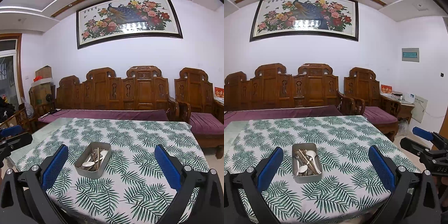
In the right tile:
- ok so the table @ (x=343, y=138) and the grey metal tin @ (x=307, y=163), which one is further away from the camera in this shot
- the table
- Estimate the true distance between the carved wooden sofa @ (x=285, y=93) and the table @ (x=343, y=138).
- around 1.16 meters
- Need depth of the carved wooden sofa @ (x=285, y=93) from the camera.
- around 1.41 meters
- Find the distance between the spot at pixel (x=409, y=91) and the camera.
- around 1.72 meters
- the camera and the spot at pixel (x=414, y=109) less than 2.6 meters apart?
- yes
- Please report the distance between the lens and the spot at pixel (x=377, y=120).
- around 1.24 meters
